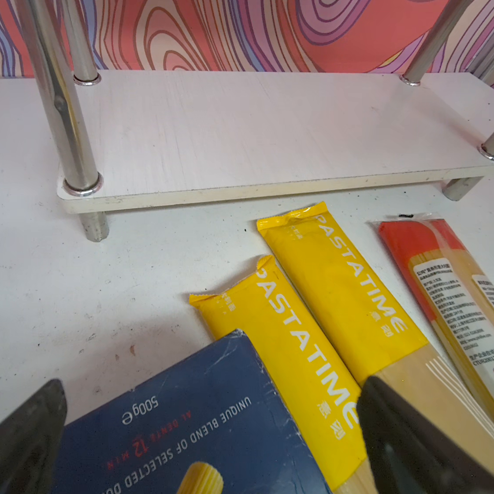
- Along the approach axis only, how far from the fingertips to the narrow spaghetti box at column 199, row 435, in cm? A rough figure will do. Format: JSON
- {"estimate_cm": 3}
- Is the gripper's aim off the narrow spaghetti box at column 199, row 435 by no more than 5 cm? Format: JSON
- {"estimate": false}
